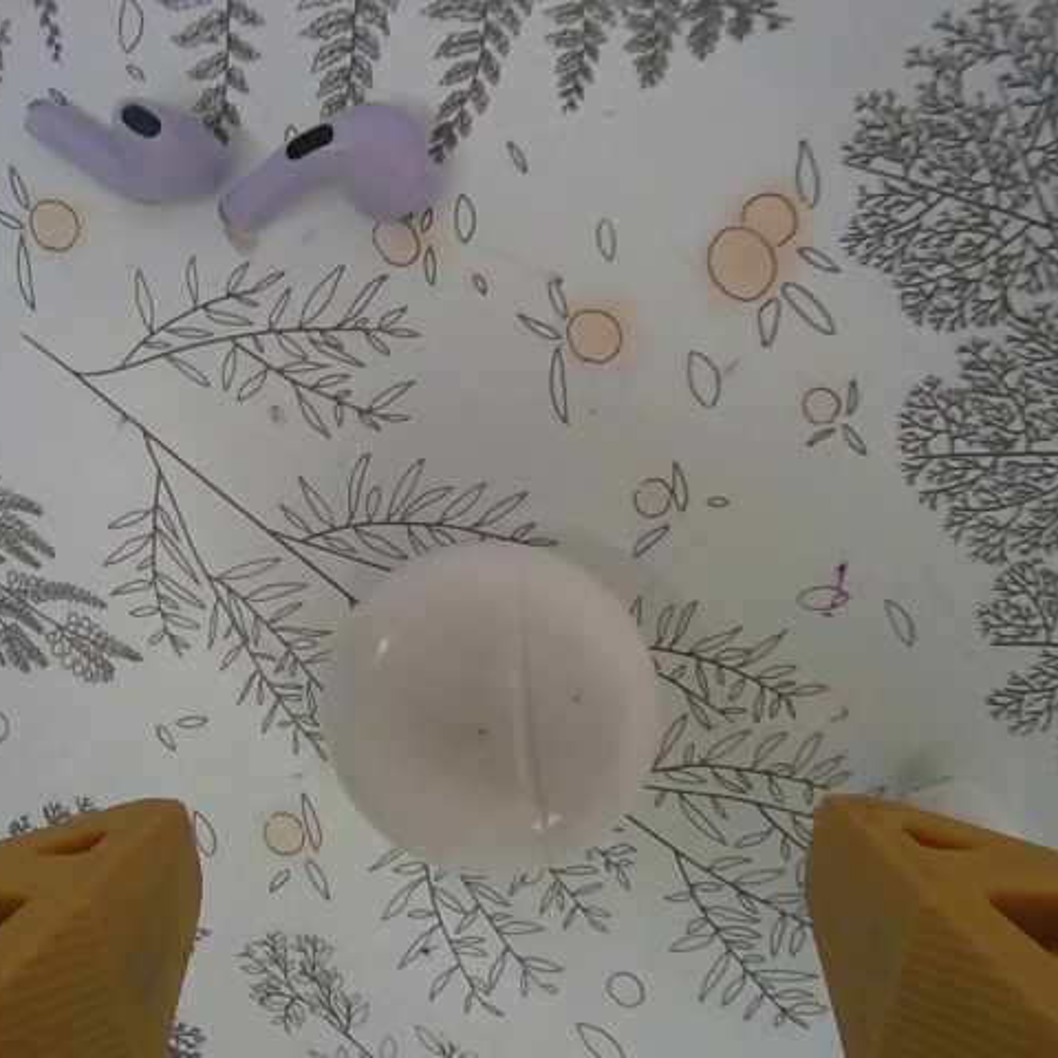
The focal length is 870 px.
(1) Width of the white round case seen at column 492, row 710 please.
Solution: 54 millimeters
